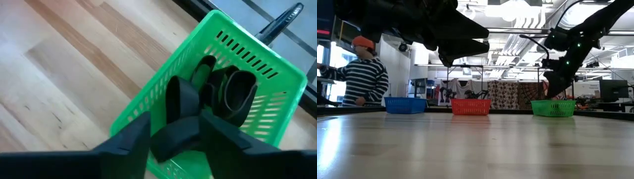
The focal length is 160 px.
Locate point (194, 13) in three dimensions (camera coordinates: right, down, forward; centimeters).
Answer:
(4.5, -10.6, 22.4)

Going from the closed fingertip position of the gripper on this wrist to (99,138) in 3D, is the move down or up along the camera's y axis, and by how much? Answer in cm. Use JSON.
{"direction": "down", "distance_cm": 3.0}

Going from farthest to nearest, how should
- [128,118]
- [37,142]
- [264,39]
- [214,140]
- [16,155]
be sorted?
[264,39]
[37,142]
[128,118]
[214,140]
[16,155]

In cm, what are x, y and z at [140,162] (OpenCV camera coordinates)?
(-1.0, 3.3, 7.2)

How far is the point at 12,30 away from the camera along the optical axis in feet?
0.591

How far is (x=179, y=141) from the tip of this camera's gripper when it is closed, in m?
0.031

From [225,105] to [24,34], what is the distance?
23.0cm

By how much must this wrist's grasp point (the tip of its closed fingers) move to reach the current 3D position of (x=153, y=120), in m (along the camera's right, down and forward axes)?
(-0.020, 0.014, 0.063)

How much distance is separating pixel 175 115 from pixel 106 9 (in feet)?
0.535

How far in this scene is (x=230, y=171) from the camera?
6.6cm

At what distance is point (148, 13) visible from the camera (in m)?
0.215

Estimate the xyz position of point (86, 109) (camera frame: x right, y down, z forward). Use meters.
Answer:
(-0.079, 0.020, 0.169)

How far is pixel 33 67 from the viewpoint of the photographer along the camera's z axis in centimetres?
17.2

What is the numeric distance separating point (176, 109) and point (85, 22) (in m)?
0.156

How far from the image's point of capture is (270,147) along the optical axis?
0.061 m

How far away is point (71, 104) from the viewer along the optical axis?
0.168m

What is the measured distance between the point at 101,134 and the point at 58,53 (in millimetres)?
104

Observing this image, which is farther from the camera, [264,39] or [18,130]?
[264,39]

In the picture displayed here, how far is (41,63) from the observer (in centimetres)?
17.5

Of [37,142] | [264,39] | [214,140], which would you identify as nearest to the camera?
[214,140]

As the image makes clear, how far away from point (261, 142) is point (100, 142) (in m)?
0.145

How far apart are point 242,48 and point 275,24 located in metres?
0.064

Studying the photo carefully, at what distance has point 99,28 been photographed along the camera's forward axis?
0.198 meters

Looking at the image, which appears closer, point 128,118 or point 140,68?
point 128,118

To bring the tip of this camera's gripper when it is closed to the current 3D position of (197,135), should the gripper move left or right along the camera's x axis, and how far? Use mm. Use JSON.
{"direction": "right", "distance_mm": 19}

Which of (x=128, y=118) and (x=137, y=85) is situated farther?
(x=137, y=85)

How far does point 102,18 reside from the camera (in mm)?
202
